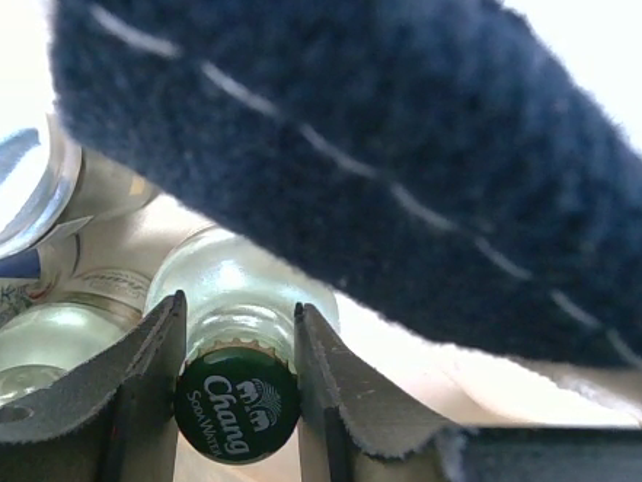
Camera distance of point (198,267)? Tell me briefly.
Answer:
Estimated at 16.8 cm.
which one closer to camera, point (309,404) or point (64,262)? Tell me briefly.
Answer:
Point (309,404), by the look of it.
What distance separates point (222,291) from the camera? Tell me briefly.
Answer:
Somewhere near 15.7 cm.
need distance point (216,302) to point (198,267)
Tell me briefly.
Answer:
Around 1.8 cm, point to point.
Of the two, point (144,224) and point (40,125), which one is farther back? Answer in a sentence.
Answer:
The more distant is point (144,224).
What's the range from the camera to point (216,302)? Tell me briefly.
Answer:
Around 15.5 cm.
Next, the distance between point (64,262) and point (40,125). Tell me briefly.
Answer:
12.8 cm
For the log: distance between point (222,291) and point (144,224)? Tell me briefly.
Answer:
Just about 13.1 cm.
